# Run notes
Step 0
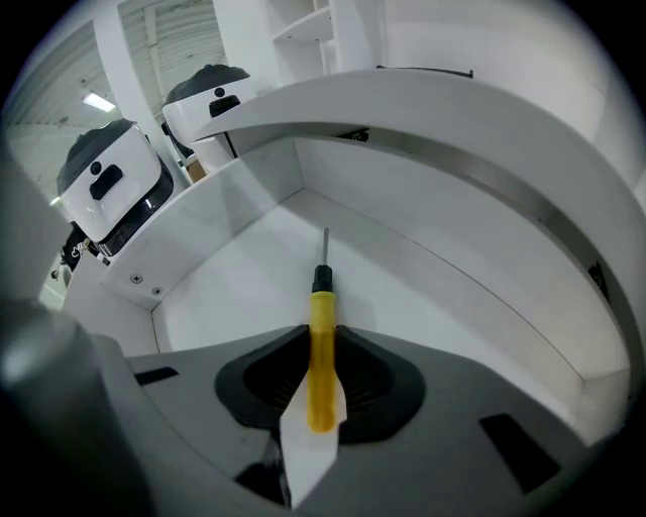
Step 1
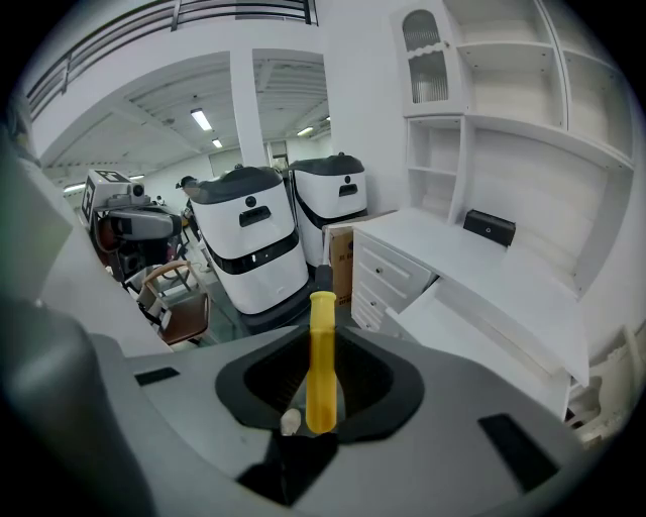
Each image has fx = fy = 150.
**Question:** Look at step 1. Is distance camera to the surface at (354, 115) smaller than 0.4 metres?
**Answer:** No

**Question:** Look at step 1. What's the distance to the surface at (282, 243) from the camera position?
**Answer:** 0.86 metres

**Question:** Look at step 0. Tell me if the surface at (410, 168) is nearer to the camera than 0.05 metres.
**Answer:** No

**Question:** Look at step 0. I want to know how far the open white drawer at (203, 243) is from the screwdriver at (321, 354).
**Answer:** 0.16 metres

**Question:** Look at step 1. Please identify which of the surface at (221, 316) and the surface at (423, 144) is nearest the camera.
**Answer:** The surface at (423, 144)

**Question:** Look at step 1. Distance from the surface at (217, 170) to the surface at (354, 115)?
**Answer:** 5.71 metres

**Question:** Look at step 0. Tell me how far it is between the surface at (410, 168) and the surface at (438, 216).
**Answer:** 0.04 metres

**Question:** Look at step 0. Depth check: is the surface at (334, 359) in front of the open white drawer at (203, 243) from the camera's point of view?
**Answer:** Yes

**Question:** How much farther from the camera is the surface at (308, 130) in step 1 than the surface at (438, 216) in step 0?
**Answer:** 3.99 metres

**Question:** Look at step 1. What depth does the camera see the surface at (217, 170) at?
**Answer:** 4.43 metres

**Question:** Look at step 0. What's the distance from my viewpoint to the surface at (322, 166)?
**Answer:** 0.16 metres

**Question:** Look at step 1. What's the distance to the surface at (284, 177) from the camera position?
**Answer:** 1.12 metres

